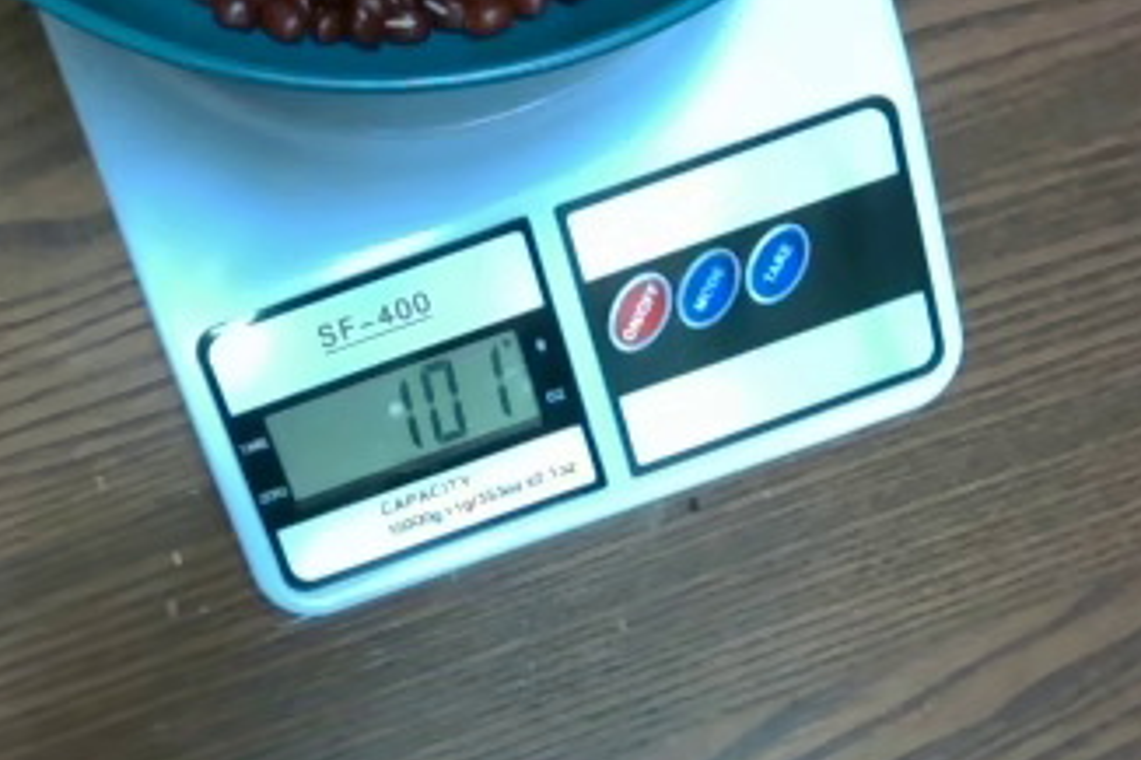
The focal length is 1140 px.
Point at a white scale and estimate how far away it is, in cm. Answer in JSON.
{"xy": [540, 295], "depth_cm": 22.2}
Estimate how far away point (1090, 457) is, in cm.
25.2
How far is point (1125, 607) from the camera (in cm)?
25.7
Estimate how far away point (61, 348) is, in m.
0.240
